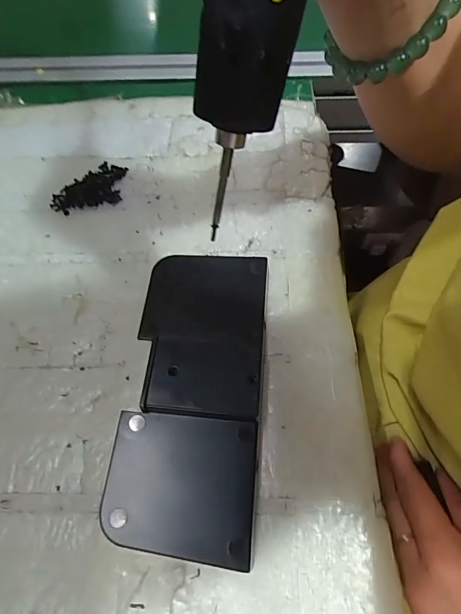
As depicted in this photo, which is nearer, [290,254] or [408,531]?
[408,531]

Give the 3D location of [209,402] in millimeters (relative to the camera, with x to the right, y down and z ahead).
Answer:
(-11, 48, 192)

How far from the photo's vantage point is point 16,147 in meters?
0.317

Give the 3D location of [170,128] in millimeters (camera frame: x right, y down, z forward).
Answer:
(-52, -154, 326)

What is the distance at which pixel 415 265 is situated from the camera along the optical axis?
26.4 centimetres

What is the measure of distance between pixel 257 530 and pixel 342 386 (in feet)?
0.293

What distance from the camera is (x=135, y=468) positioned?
186mm

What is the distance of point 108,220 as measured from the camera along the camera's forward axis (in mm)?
286

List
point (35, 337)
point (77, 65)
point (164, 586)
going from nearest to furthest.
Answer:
1. point (164, 586)
2. point (35, 337)
3. point (77, 65)

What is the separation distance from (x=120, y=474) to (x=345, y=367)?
137 mm

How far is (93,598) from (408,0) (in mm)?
298

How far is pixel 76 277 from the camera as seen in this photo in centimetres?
26.3

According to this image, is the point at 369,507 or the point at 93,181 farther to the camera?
the point at 93,181

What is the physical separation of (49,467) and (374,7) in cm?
26.6

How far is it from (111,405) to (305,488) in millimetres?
117

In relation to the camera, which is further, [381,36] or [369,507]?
[369,507]

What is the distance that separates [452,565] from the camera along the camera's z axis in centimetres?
17.9

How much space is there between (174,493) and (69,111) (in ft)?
1.070

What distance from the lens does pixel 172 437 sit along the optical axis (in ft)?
0.633

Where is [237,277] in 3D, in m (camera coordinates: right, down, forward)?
(0.004, -0.018, 0.236)

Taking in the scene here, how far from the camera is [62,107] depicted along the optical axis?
13.39 inches

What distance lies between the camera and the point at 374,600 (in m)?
0.176

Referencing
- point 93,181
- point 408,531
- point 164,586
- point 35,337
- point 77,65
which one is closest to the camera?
point 164,586
